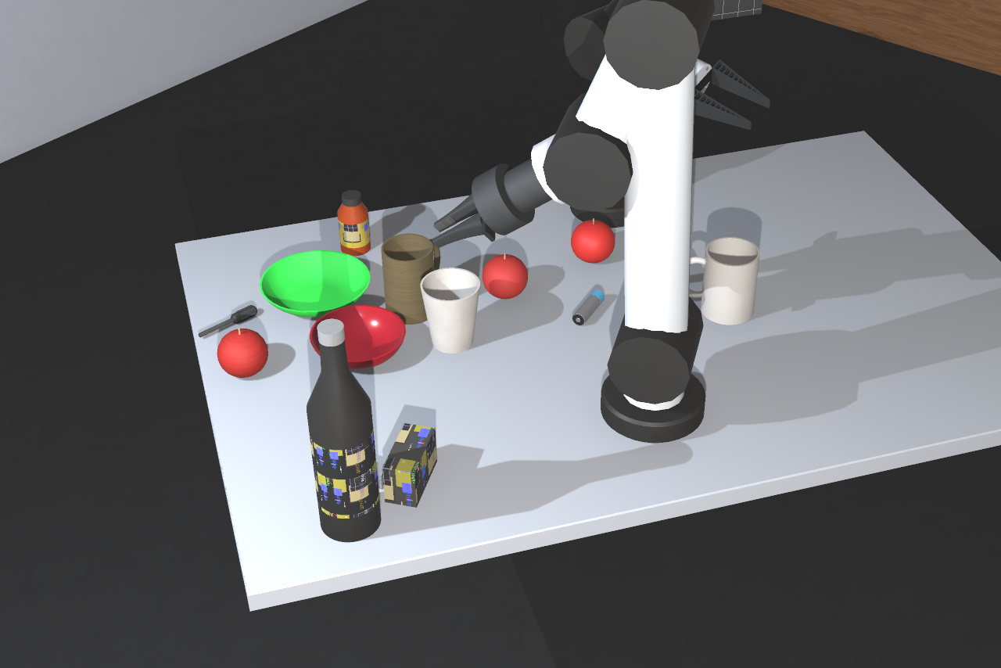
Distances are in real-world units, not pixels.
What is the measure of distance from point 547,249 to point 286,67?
101.57 inches

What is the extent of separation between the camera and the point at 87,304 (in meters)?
3.587

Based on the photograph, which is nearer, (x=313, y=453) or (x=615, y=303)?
(x=313, y=453)

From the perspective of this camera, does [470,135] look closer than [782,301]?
No

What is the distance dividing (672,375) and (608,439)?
13.6cm

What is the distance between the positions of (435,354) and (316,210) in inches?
76.30

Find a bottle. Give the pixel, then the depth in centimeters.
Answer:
(353, 224), 225.1 centimeters

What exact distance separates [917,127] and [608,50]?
9.503 ft

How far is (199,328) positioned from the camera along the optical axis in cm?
213.5

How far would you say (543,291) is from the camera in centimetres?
219.9

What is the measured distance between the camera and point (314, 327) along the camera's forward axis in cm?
206.8

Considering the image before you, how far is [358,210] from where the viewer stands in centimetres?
224.7

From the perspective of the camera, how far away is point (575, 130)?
1.698 metres

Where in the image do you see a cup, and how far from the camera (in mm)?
[451,307], 2013 mm

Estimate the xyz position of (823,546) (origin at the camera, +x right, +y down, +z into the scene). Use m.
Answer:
(0.645, 0.424, 2.872)

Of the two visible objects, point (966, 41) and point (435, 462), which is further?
point (966, 41)

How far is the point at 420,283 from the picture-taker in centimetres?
209.6

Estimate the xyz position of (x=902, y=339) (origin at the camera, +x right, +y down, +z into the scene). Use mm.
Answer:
(583, 7, 2088)

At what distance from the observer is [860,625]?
2.703 meters
